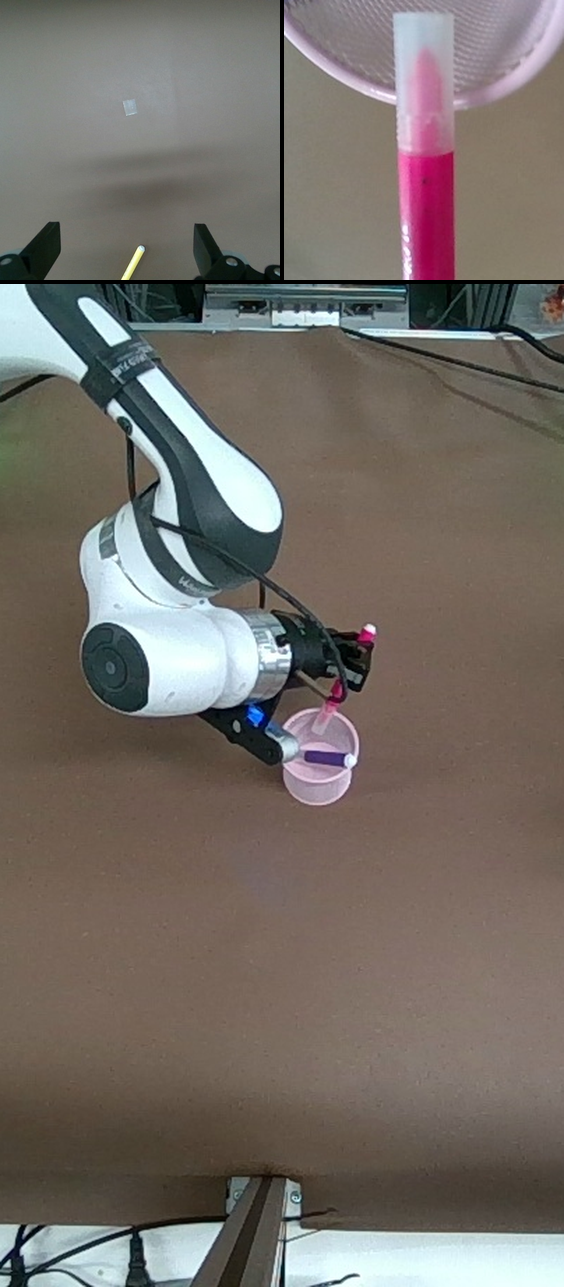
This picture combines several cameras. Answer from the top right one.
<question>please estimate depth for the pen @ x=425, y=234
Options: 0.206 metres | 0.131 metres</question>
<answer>0.131 metres</answer>
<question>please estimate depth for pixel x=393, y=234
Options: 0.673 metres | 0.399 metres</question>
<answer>0.399 metres</answer>
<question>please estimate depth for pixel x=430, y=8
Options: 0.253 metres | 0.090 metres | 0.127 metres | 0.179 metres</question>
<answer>0.179 metres</answer>
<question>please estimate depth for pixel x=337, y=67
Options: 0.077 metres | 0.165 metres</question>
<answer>0.165 metres</answer>
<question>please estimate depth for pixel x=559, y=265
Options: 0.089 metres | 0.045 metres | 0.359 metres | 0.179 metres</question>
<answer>0.359 metres</answer>
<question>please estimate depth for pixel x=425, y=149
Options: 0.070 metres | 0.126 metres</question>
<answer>0.126 metres</answer>
